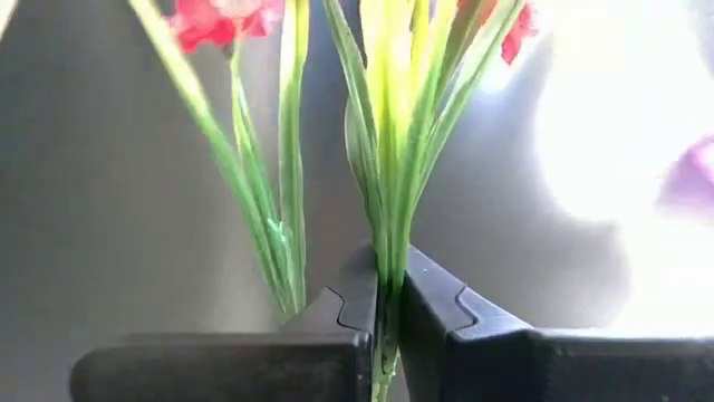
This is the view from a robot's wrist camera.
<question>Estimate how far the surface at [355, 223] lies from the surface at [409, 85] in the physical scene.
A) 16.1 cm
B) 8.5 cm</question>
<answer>A) 16.1 cm</answer>
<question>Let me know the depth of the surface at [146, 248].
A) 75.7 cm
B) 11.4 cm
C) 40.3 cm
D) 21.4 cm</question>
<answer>D) 21.4 cm</answer>
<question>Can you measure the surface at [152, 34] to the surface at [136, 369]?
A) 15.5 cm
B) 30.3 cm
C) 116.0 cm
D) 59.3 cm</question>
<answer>B) 30.3 cm</answer>
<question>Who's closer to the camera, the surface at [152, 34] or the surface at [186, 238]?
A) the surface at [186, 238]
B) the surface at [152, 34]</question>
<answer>A) the surface at [186, 238]</answer>
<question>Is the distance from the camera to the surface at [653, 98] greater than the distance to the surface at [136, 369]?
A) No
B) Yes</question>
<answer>B) Yes</answer>
